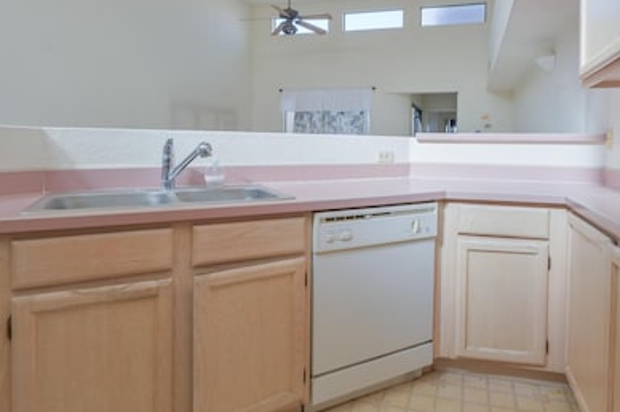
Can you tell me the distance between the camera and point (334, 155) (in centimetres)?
212

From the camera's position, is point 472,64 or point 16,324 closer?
point 16,324

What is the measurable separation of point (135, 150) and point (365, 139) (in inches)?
44.5

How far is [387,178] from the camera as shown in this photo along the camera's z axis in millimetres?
2203

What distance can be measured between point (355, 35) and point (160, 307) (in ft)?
18.4

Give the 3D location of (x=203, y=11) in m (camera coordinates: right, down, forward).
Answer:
(-1.47, -2.79, 5.50)

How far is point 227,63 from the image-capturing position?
6.14 meters

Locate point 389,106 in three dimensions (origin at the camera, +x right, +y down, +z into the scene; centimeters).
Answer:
(128, -160, 586)

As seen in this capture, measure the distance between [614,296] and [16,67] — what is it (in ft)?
14.8

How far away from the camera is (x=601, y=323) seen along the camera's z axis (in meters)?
1.13

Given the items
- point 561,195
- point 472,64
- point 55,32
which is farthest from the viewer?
point 472,64

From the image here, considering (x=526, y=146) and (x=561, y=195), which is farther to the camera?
(x=526, y=146)

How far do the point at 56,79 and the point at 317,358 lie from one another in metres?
3.81

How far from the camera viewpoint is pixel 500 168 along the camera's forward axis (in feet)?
6.84

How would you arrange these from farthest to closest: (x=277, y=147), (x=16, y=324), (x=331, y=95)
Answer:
(x=331, y=95) > (x=277, y=147) > (x=16, y=324)

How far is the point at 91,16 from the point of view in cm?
415

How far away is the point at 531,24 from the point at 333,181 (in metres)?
1.83

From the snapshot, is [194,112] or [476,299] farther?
[194,112]

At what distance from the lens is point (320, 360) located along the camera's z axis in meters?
1.59

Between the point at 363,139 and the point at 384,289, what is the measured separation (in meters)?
0.89

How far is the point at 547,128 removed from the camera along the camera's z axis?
326 cm

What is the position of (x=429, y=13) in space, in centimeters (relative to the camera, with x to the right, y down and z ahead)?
(184, -297, 541)

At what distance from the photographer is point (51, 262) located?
1.21 m
